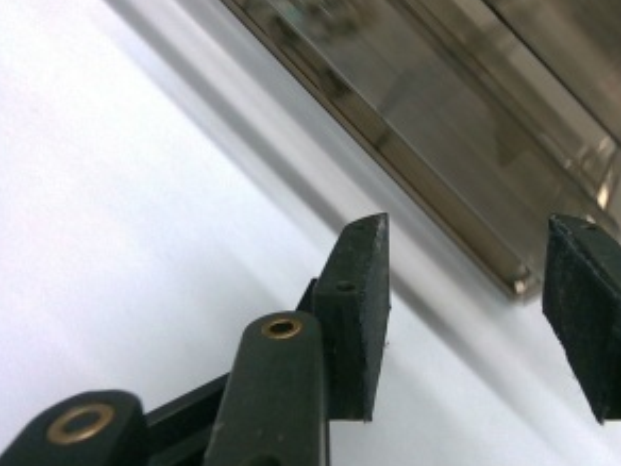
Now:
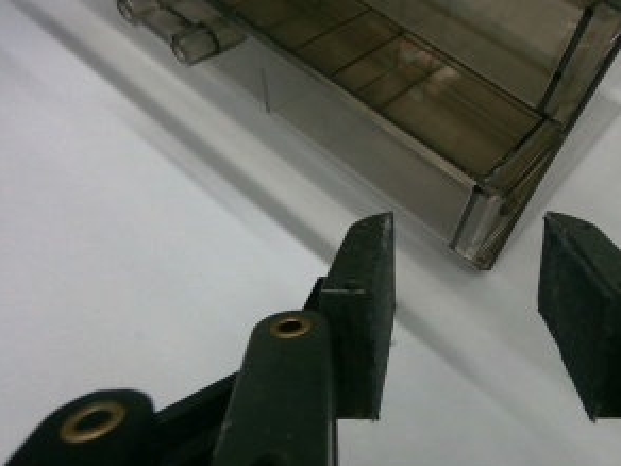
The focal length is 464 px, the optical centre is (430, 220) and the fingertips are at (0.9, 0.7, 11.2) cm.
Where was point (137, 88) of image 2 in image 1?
[145, 20]
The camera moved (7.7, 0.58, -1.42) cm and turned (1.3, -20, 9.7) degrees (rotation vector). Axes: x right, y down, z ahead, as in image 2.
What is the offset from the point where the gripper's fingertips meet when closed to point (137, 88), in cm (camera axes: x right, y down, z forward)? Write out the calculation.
Match in image 1: (145, 20)
Lens distortion: small
Without the rotation = (145, 20) rotated by (-1.3, 20, -9.7) degrees = (313, 90)
Disparity in x = 313 - 137 = 176 px
Pixels from centre = 313 - 430 = -117 px
Depth = (focal length * move right - pixels from centre * move ahead) / disparity = (464 * 7.7 - (-117) * (-1.42)) / 176 = (3572.8 - 166.14) / 176 = 3406.66 / 176 = 19.4 cm
Right of the camera ≈ -12.4 cm
Down from the camera ≈ -5.6 cm
From the fingertips = (right, down, depth) - fingertips = (-12.4, -5.6, 19.4) - (0.9, 0.7, 11.2) = (-13.3, -6.3, 8.2) cm
Between the fingers? no
